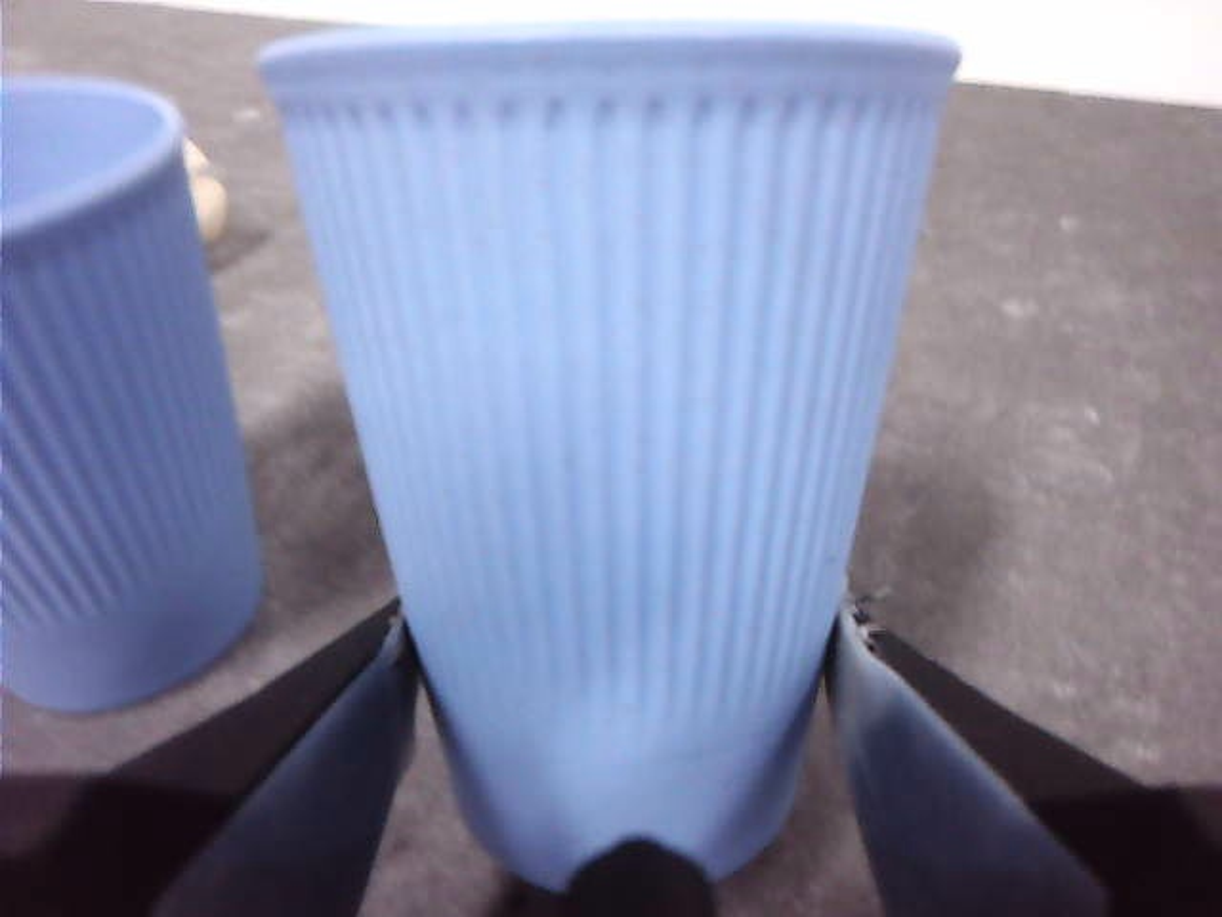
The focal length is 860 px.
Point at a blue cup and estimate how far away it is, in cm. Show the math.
Location: (128, 574)
Edge pixels: (130, 88), (130, 702)
Span in pixels = 702 − 88 = 614 px
True span ≈ 11.8 cm
Distance from the camera = focal length × true span / span in pixels = 860 × 11.8 / 614 = 16.5 cm
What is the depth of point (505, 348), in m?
0.076
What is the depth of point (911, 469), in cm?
23.5
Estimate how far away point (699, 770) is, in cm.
10.6
